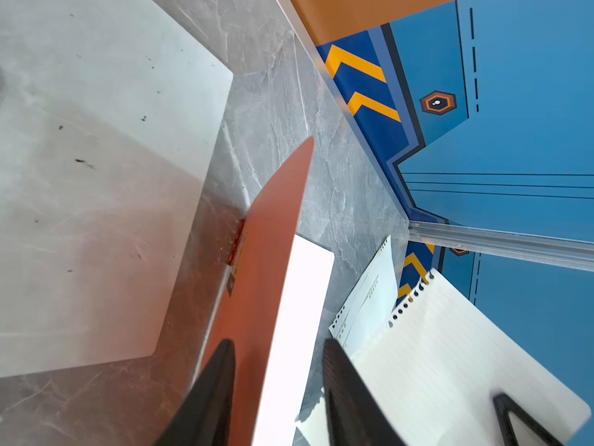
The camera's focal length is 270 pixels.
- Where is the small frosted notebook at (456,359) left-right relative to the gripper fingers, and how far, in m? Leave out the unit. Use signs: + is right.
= 0.209
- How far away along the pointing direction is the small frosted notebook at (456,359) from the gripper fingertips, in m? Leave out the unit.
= 0.143
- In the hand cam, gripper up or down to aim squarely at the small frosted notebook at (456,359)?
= down
